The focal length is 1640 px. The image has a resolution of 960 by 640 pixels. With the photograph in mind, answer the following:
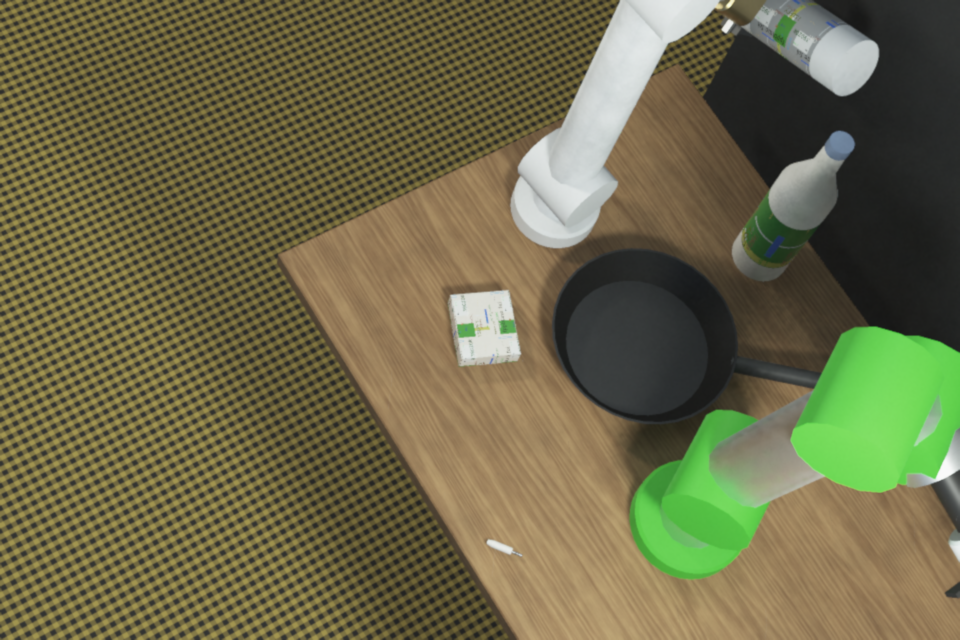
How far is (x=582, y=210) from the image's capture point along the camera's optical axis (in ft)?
6.749

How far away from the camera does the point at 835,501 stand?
80.84 inches

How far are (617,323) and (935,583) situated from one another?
509 millimetres

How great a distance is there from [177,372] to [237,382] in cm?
10.6

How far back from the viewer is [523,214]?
2.106 meters

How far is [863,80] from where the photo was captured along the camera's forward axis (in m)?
2.017

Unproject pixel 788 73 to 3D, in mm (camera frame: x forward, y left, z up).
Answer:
(2283, -430, 343)

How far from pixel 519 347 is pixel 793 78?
58.6 centimetres

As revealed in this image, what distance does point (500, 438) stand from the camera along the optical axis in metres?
2.013

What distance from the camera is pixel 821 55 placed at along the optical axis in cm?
198.2

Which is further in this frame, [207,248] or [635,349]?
[207,248]

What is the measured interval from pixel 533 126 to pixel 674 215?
1055 mm

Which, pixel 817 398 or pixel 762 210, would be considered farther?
pixel 762 210

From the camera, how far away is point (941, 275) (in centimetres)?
218.8

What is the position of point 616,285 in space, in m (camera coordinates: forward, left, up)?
(2.121, -0.177, 0.045)

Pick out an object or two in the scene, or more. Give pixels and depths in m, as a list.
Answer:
- box [483,328]: 2.039 m

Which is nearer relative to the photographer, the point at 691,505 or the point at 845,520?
the point at 691,505

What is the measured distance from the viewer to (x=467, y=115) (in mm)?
3184
